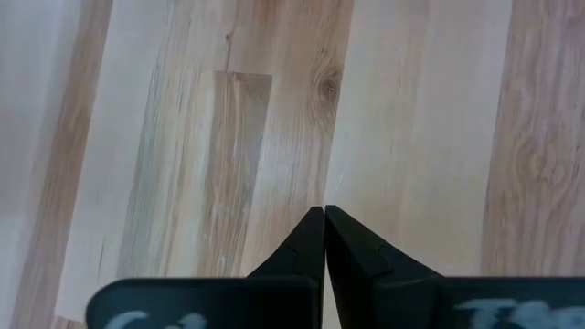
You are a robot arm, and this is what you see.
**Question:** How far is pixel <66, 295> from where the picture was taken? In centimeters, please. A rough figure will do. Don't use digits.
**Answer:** Twenty-one centimetres.

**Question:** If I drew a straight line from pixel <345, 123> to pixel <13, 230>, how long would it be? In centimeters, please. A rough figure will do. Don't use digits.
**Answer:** Twenty-five centimetres.

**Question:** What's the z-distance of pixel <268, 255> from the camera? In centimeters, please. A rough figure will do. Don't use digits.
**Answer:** Eighteen centimetres.

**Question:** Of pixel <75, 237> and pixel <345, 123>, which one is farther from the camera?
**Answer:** Pixel <75, 237>.

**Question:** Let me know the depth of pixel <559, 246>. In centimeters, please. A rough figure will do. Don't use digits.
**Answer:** Fifteen centimetres.

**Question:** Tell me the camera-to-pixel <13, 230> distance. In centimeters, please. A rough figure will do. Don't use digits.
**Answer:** Twenty-two centimetres.

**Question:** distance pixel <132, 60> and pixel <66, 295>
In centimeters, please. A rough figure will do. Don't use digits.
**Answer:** Seventeen centimetres.

